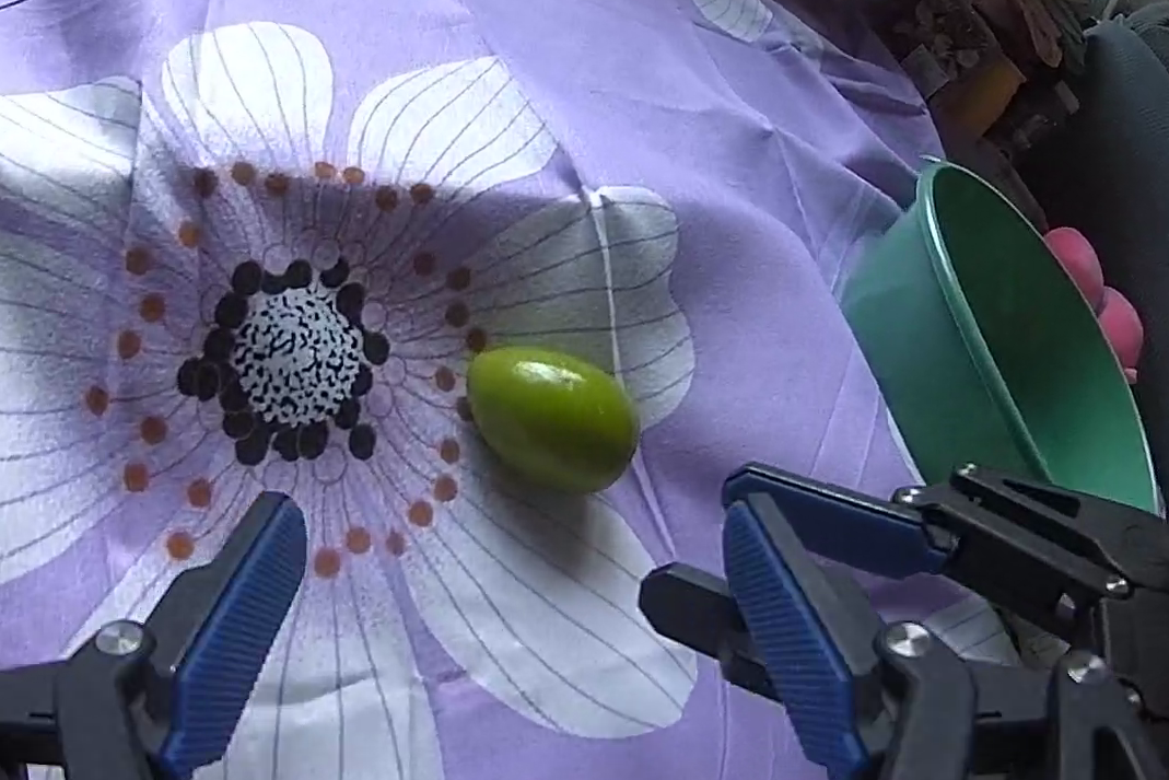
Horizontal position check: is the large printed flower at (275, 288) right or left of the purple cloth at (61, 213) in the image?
right
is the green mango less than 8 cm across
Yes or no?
yes
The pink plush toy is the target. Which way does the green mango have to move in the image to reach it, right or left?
right
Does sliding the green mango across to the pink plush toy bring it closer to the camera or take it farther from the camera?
farther
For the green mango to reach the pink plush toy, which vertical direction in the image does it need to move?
up
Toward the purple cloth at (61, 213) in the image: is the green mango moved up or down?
up
